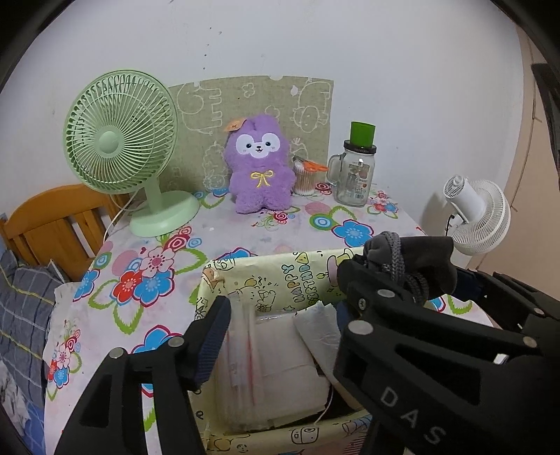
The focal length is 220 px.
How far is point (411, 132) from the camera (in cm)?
49.8
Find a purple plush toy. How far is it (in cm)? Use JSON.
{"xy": [255, 154], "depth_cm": 39.6}
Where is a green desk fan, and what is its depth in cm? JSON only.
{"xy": [121, 122], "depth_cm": 20.4}
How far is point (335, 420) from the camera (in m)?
0.106
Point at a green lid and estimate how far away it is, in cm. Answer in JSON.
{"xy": [362, 133], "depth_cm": 36.8}
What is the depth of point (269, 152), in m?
0.401
